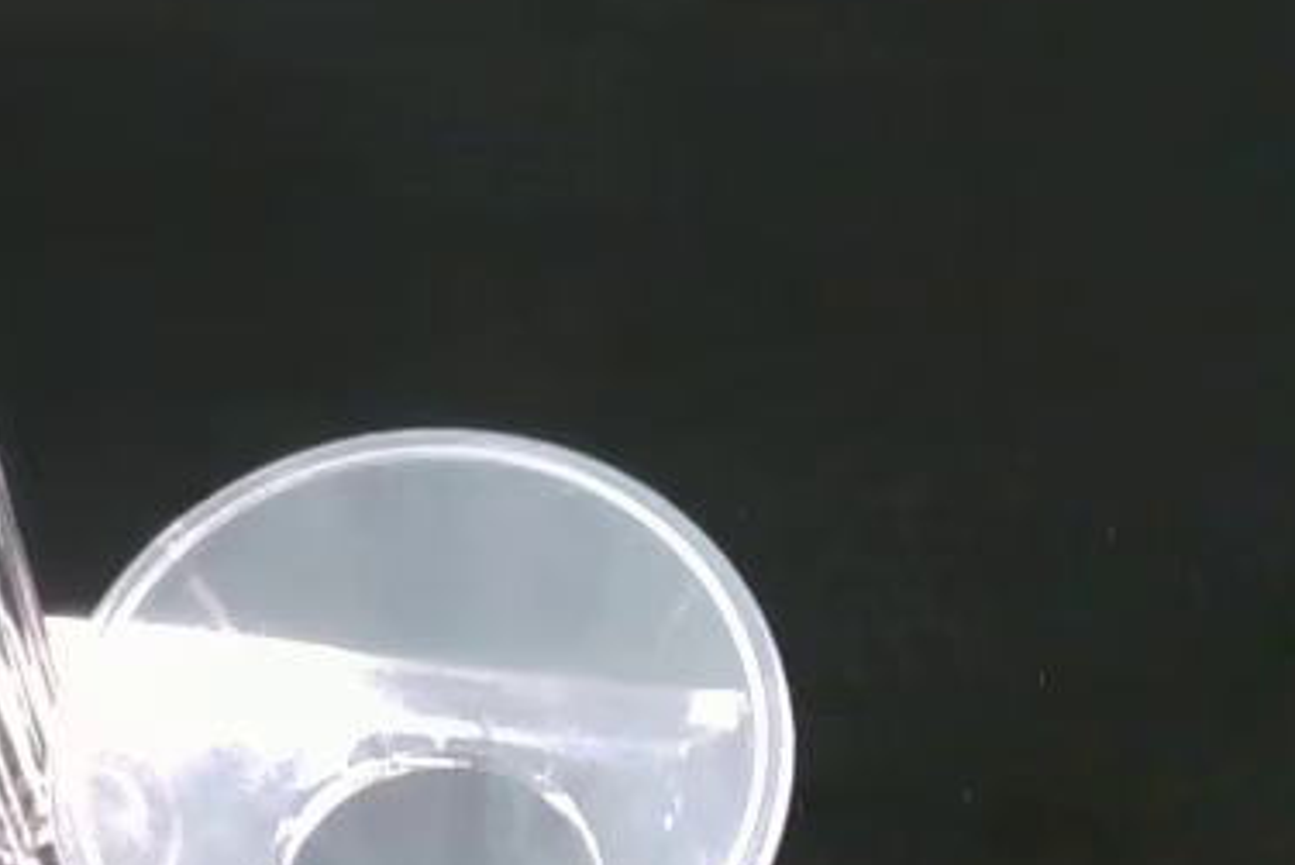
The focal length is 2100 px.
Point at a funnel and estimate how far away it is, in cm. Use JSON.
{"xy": [425, 749], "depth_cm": 30.1}
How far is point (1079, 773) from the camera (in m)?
0.508
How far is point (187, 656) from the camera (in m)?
0.281
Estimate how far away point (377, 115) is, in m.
0.739
